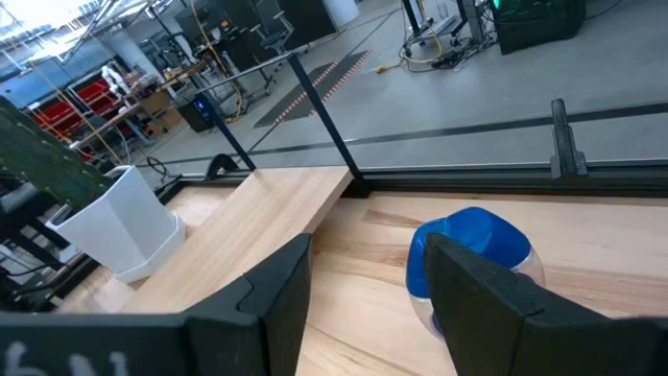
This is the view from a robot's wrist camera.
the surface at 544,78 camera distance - 196 centimeters
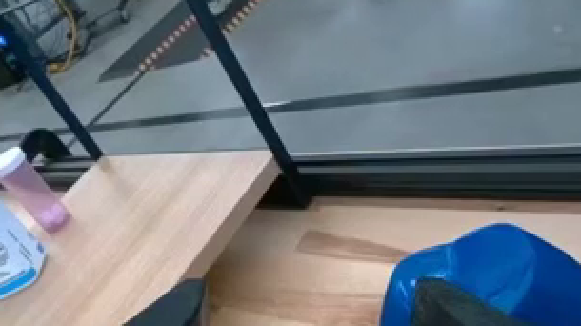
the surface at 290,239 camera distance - 38 centimeters
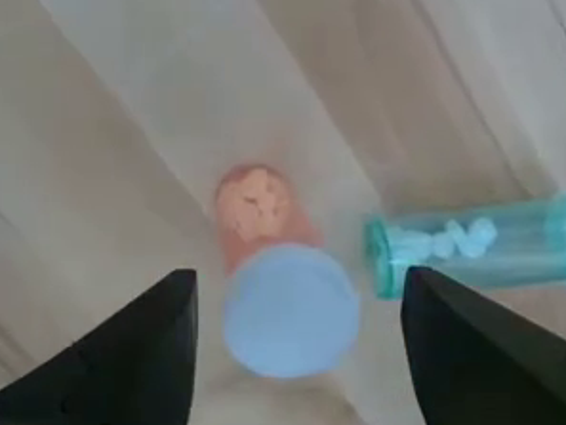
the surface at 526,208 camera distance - 18 centimeters
